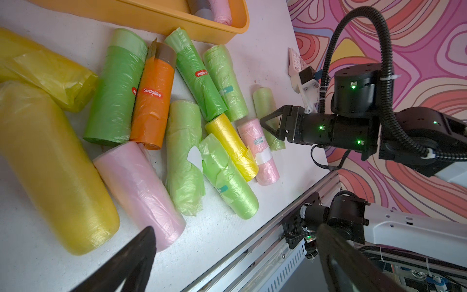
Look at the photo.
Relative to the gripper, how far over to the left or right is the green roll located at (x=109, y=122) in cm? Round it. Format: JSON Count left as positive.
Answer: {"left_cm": 15}
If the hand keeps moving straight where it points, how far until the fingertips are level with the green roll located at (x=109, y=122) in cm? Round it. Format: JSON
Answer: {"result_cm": 12}
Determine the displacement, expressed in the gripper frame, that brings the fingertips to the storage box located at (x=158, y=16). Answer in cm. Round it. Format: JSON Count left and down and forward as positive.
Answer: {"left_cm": 11, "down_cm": -13, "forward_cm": 22}
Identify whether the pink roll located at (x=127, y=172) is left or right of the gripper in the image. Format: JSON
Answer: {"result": "left"}
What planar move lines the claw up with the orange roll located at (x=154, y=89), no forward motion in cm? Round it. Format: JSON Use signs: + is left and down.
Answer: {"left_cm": 11, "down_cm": -5}
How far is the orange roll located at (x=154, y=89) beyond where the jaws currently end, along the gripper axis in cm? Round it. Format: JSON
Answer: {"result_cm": 17}
